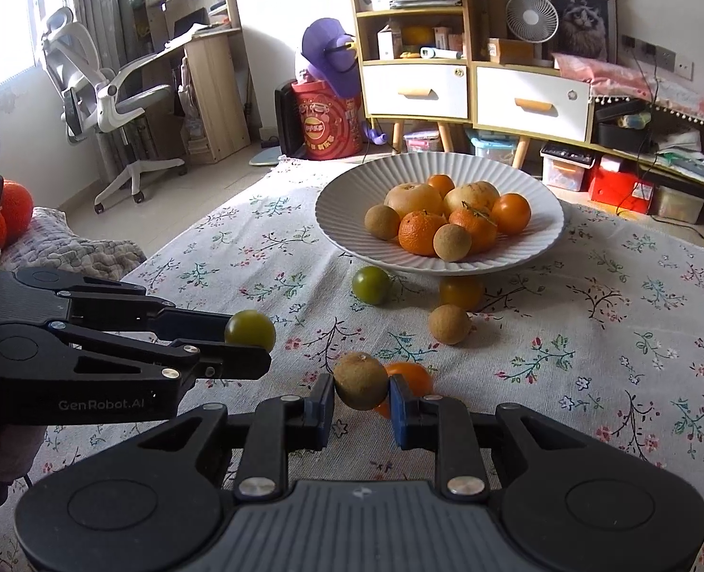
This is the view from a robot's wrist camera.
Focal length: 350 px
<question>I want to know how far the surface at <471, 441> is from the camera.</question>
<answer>Estimated at 70 millimeters.</answer>
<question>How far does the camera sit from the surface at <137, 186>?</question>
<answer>Approximately 1431 millimeters.</answer>
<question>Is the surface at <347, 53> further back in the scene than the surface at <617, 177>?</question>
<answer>yes</answer>
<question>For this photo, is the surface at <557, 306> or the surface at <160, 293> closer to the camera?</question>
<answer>That would be the surface at <557, 306>.</answer>
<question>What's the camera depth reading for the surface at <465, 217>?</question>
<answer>I'd say 234 millimeters.</answer>
